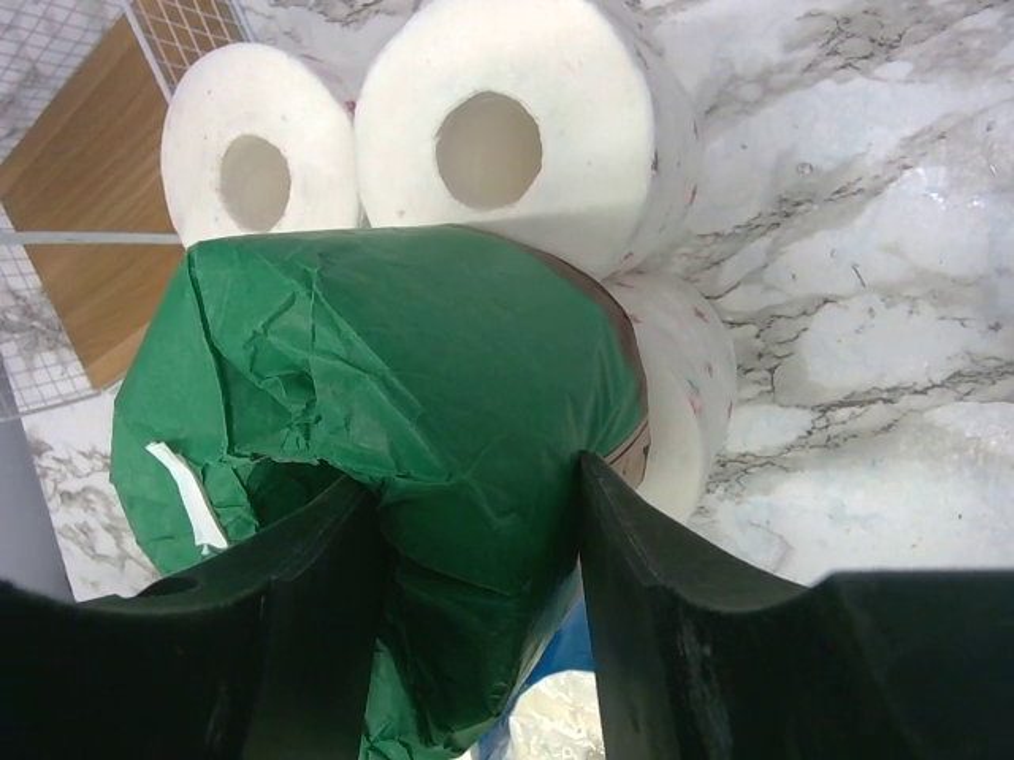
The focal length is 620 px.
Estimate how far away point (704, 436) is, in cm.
20.6
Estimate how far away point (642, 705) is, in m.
0.07
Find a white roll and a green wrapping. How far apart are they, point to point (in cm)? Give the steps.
White roll: pixel (259, 143), depth ≈ 25.0 cm
Green wrapping: pixel (438, 364), depth ≈ 11.5 cm
Offset across the image ≈ 12.9 cm
Depth offset = 25.0 − 11.5 = 13.5 cm
Total distance = √(offset across the image² + depth offset²) = √(12.9² + 13.5²) = 18.7 cm
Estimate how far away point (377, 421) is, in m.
0.11
